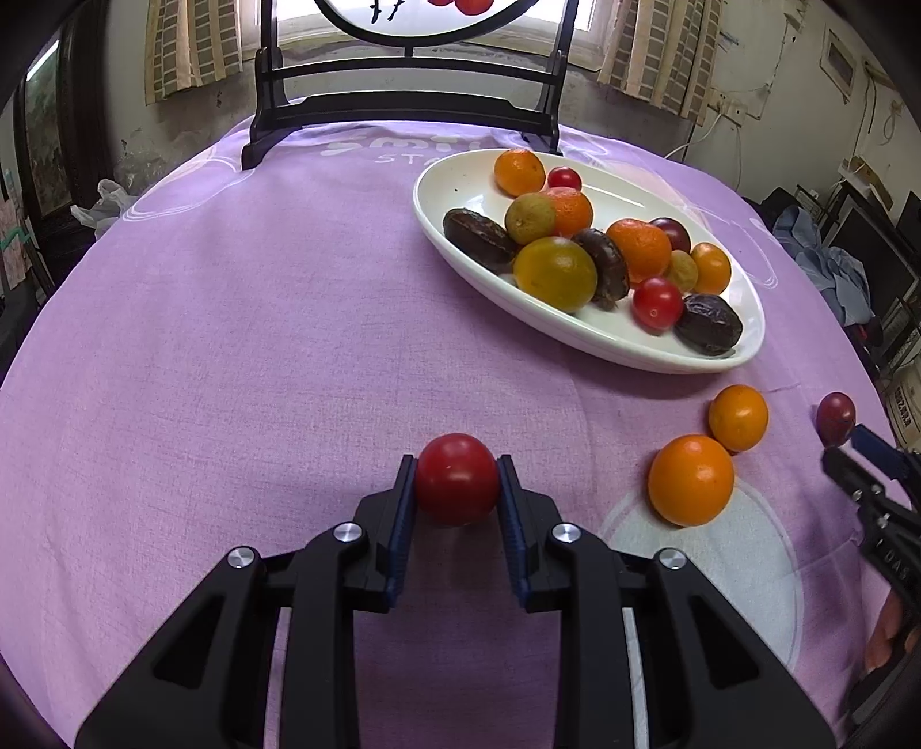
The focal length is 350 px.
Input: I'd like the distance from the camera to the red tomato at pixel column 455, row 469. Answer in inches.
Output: 4.1 inches
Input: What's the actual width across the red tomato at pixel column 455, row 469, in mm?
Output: 26 millimeters
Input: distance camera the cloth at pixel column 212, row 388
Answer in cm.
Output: 13.4 centimeters
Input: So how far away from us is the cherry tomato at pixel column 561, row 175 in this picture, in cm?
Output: 25.6 centimeters
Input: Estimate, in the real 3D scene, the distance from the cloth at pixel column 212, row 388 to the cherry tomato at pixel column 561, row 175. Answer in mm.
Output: 295 millimeters
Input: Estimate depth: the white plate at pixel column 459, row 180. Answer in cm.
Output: 24.0 centimeters
